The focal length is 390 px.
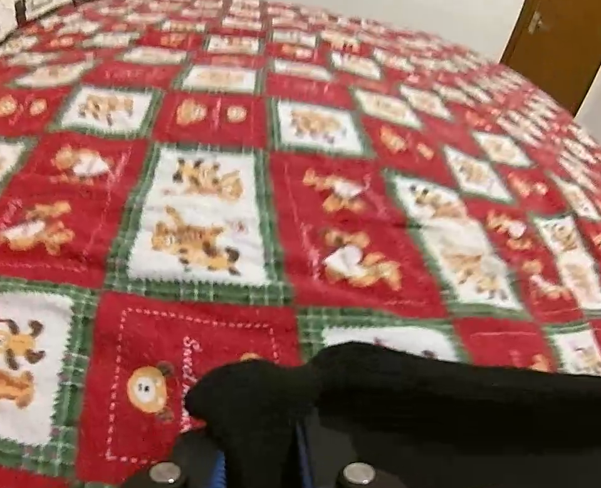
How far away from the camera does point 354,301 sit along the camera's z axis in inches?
8.09

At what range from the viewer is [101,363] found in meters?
0.142

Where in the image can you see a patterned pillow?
(22, 0)

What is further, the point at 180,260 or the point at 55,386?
the point at 180,260

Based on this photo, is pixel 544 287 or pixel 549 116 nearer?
pixel 544 287

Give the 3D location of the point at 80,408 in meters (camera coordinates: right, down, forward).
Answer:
(-0.088, 0.064, 0.125)

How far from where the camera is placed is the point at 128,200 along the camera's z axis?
0.227 m

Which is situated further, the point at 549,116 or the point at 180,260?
the point at 549,116

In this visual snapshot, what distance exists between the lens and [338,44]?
64.6cm

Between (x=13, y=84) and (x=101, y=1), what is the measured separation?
635 millimetres

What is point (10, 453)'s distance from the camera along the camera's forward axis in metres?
0.101

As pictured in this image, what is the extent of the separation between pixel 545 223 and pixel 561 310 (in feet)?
0.481

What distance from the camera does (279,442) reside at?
94 mm

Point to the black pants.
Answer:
[461,414]

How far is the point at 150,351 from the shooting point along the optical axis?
154 millimetres

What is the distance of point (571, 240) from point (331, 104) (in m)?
0.313

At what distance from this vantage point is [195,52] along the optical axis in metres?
0.463

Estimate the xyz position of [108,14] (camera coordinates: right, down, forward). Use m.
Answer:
(-0.372, -0.496, 0.619)

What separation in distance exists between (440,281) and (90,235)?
217mm
